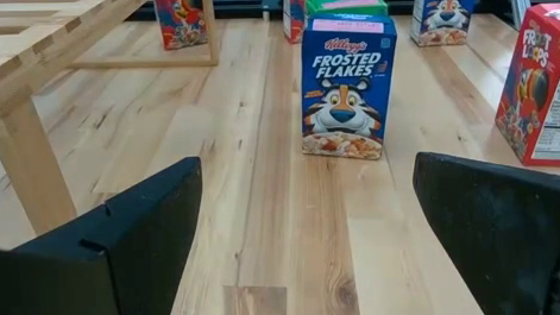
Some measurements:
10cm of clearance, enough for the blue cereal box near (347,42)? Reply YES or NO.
YES

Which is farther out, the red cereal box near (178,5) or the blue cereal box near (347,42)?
red cereal box

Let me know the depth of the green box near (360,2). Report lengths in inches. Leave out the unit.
14.3

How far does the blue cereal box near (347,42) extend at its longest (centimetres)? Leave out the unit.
13.1

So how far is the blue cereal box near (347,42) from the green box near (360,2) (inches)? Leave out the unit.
2.8

